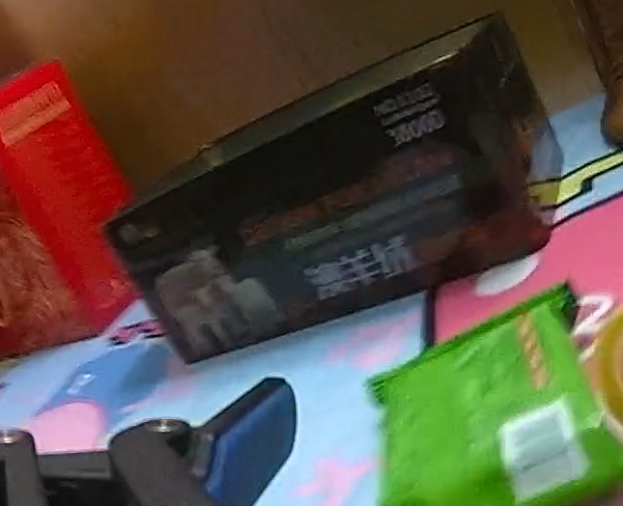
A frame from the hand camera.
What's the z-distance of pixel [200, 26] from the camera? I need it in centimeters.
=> I'd say 48.6 cm.
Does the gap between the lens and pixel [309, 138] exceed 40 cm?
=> no
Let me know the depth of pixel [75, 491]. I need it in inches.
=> Roughly 3.4 in.
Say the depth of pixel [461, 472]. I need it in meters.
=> It's roughly 0.154 m from the lens.
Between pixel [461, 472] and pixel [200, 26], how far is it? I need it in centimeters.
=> Best guess: 40.7 cm.
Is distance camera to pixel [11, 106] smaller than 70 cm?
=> yes
